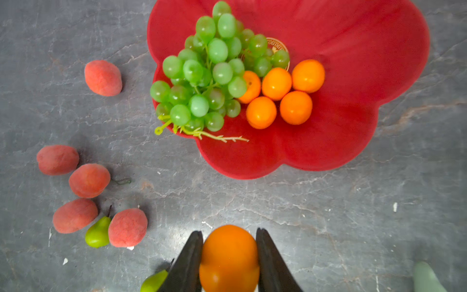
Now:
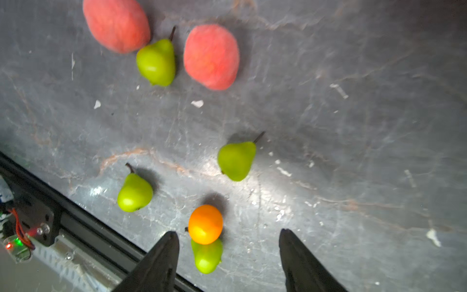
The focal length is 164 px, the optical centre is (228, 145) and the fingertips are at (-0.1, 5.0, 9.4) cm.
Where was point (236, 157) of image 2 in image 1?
[148, 290]
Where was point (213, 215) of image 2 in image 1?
out of view
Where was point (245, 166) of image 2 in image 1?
out of view
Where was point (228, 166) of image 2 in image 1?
out of view
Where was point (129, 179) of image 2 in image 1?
out of view
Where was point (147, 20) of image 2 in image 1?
[94, 203]
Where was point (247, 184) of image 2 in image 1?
out of view
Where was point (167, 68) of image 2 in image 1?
[104, 237]
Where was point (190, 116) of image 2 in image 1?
[127, 257]
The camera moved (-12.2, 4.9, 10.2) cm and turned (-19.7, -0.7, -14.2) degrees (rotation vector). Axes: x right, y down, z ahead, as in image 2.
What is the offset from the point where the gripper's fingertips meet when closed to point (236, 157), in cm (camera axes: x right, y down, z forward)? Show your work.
Match in image 1: (148, 290)
Lens distortion: small
Corrected for the turn = (148, 290) rotated by (19.7, 0.7, 14.2) degrees = (144, 193)
Parallax in x = 144 − 236 = -92 px
Pixels from centre = 144 − 228 = -84 px
Depth = (focal length × move right − pixels from centre × move ahead) / parallax = (164 × (-12.2) − (-84) × 10.2) / (-92) = (-2000.8 − (-856.8)) / (-92) = -1144 / (-92) = 12.4 cm
Right of the camera = (x − centre x) × depth / focal length = (236 − 228) × 12.4 / 164 = 0.6 cm
Down from the camera = (y − centre y) × depth / focal length = (157 − 145) × 12.4 / 164 = 0.9 cm
From the fingertips = (right, down, depth) − fingertips = (0.6, 0.9, 12.4) − (-0.1, 5.0, 9.4) = (0.7, -4.1, 3.0) cm
Between the fingers? no
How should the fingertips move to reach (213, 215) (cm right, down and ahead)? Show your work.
Match in image 1: out of view, so can't triangulate
Estimated depth ≈ 15.2 cm
Right of the camera ≈ -1.4 cm
Down from the camera ≈ 6.1 cm
From the fingertips = (right, down, depth) − fingertips = (-1.4, 6.1, 15.2) − (-0.1, 5.0, 9.4) = (-1.3, 1.1, 5.8) cm
Between the fingers? no
